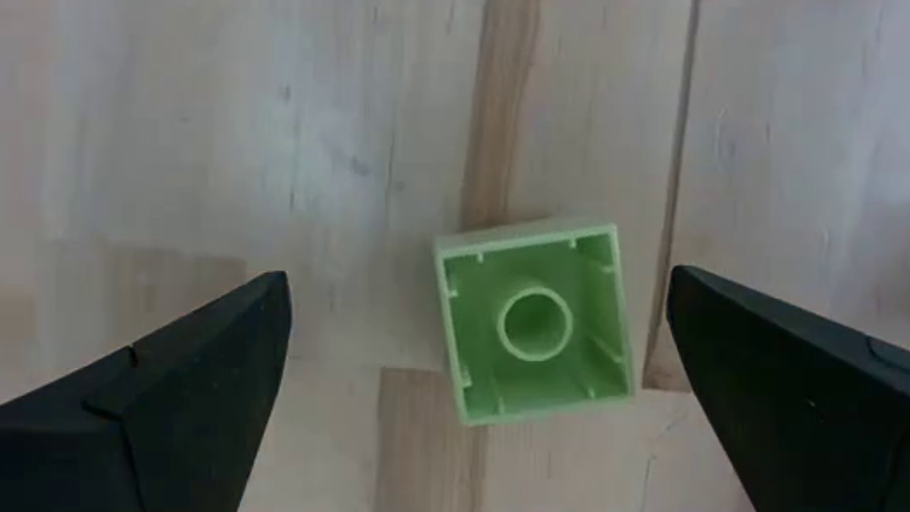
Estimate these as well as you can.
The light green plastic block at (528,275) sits 0.011 meters from the gripper's fingertips.
